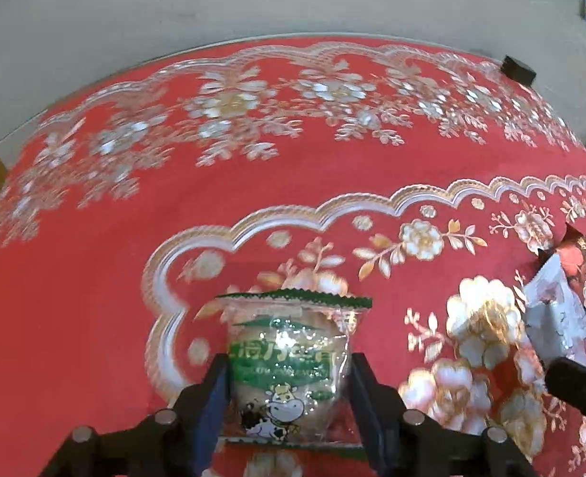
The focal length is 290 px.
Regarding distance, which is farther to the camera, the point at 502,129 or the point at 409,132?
the point at 502,129

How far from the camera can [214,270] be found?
155mm

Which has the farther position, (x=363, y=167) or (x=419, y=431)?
(x=363, y=167)

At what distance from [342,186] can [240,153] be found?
0.252 ft

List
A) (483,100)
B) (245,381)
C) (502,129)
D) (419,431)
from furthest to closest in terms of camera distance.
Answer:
1. (483,100)
2. (502,129)
3. (245,381)
4. (419,431)

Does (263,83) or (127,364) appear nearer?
(127,364)

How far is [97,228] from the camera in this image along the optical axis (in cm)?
17.2

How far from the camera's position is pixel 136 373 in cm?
12.4

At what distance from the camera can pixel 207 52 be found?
12.60 inches

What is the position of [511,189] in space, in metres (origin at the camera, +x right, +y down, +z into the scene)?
(0.189, -0.051, 0.201)

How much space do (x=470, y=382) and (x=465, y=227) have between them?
102mm

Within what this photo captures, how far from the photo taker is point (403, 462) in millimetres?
56

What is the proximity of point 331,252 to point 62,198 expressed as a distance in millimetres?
221

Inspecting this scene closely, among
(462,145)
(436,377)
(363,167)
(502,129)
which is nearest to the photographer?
(436,377)

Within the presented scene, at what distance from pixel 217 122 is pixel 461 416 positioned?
10.45 inches

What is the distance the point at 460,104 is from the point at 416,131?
0.11m

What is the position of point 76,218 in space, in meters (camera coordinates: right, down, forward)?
(-0.164, -0.022, 0.179)

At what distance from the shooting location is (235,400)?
0.09 meters

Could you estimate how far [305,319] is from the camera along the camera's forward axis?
0.352 ft

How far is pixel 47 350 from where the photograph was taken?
0.414ft

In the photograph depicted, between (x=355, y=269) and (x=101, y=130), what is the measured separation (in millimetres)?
273

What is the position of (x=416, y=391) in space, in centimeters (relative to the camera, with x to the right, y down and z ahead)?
(6.3, 7.4, 12.2)

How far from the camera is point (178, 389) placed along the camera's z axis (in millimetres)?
121
